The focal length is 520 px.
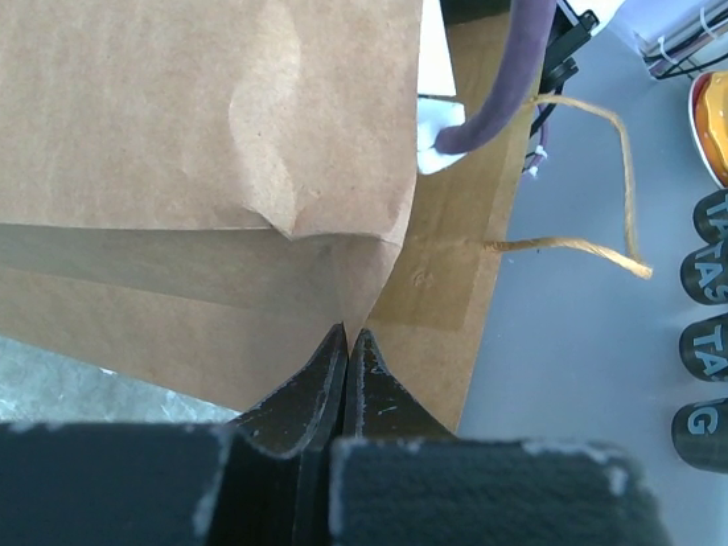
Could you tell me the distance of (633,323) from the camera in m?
0.545

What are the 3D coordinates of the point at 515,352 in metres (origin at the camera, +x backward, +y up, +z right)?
(-0.470, -0.073, 0.139)

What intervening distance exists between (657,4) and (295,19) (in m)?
0.714

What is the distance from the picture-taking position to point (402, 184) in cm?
11.5

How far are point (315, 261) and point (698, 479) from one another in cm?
57.7

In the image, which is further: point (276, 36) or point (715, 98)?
point (715, 98)

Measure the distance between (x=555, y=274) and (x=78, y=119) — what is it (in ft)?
1.530

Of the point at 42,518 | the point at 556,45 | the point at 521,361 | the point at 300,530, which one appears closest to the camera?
the point at 42,518

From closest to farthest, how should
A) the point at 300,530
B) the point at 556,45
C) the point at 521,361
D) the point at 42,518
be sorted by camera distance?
1. the point at 42,518
2. the point at 300,530
3. the point at 556,45
4. the point at 521,361

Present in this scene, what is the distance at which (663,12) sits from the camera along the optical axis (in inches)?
25.59

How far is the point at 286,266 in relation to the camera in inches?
5.48

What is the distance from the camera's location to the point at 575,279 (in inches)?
20.72

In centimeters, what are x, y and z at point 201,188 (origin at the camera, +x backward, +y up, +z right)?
(-12.2, 2.0, -3.8)

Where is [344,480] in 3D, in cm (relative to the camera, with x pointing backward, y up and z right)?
(-3.2, -1.3, -0.1)

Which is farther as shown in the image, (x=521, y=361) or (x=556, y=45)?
(x=521, y=361)

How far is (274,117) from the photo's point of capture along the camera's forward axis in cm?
11.8

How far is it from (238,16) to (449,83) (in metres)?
0.059

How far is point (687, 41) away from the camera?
2.104ft

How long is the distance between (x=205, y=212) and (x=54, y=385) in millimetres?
262

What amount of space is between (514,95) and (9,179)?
0.134 m

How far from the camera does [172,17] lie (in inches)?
5.05

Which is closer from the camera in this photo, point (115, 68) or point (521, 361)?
point (115, 68)

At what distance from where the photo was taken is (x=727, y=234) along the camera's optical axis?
59.1 centimetres
